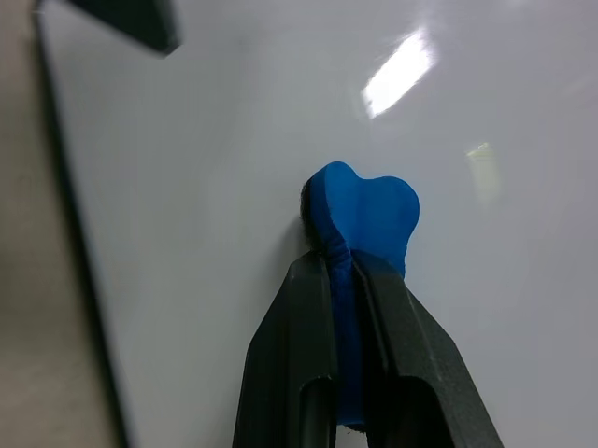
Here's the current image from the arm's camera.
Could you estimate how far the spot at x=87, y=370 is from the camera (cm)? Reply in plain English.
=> 11.8 cm from the camera.
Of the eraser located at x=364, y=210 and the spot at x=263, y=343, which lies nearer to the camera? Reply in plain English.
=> Going with the spot at x=263, y=343.
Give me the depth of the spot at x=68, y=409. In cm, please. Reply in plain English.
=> 10.9 cm, roughly.
